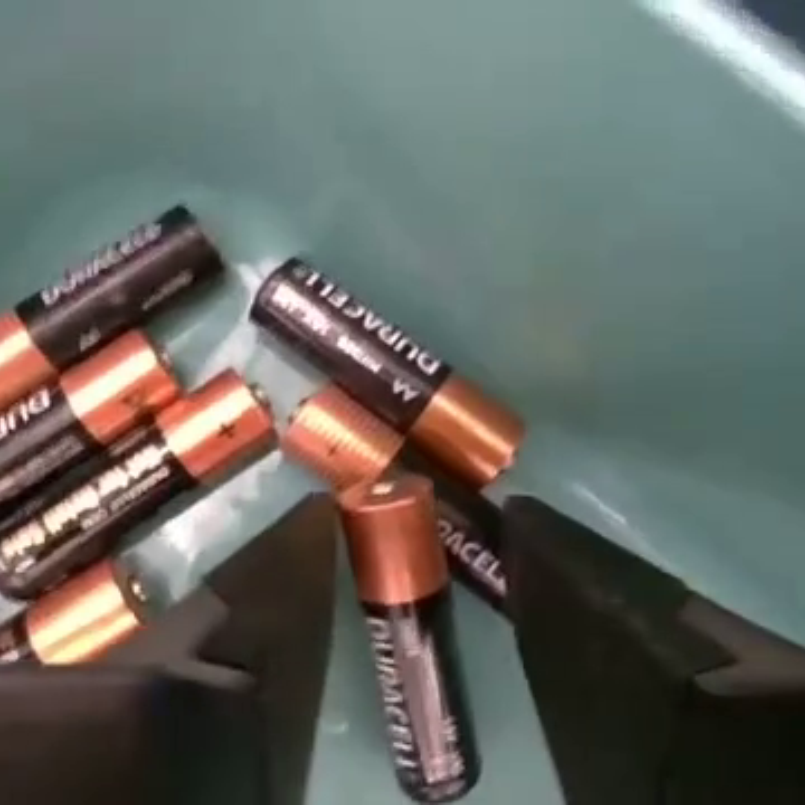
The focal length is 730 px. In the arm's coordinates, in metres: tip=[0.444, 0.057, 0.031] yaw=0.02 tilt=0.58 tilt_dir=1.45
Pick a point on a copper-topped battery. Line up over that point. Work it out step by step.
Copper-topped battery: pixel (394, 638)
Going straight down, the gripper lands at: (422, 538)
Error right in the image ~ -0.005 m
Error up in the image ~ -0.014 m
Image right, in the arm's axes = (cos(yaw), sin(yaw)) = (cos(0.02), sin(0.02)) = (1.000, 0.020)
Image up, in the arm's axes = (-sin(yaw), cos(yaw)) = (-0.020, 1.000)
Move = error right * image right + error up * image up = -0.005 * (1.000, 0.020) + (-0.014) * (-0.020, 1.000) = (-0.005, -0.014) m
Target = tip + move = (0.444, 0.057) + (-0.005, -0.014) = (0.439, 0.043) m
Length of the move = sqrt((-0.005)**2 + (-0.014)**2) = 0.015 m
Lined up to begin with (within 0.02 m)? 0.015 < 0.02, so yes
